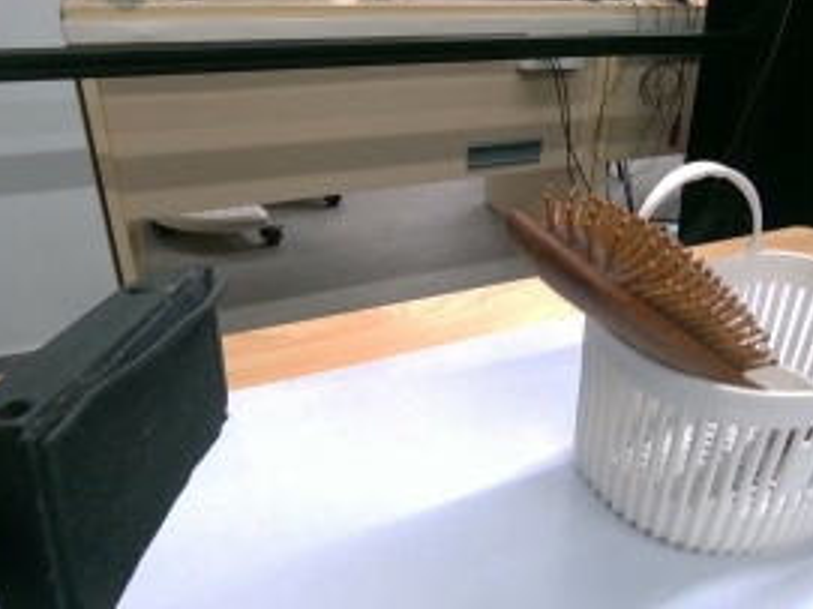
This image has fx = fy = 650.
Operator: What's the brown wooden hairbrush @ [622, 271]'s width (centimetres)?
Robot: Approximately 4.4 centimetres.
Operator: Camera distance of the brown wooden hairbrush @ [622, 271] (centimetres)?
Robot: Approximately 23.9 centimetres.
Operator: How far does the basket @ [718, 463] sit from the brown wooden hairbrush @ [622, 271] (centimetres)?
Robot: Approximately 10.4 centimetres.
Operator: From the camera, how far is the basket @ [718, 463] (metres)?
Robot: Approximately 0.276 metres.
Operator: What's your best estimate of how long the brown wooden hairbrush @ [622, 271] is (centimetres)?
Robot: Approximately 11.0 centimetres.
